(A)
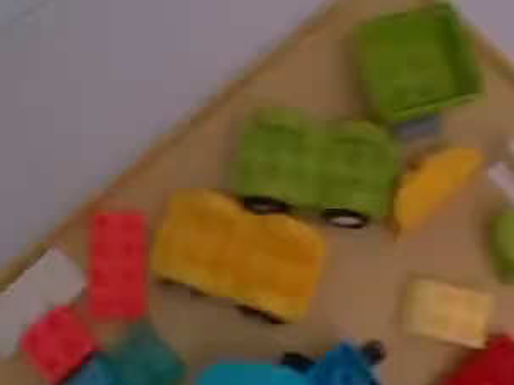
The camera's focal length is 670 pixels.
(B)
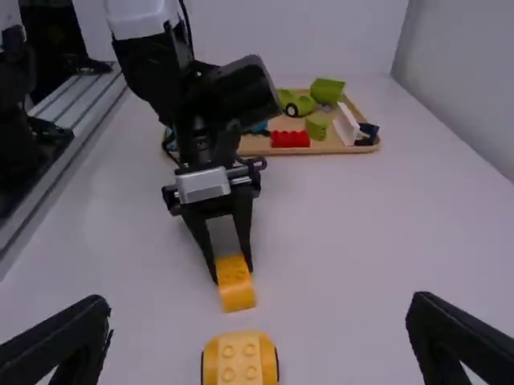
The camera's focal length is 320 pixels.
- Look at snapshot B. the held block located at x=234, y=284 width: 3.3 centimeters.
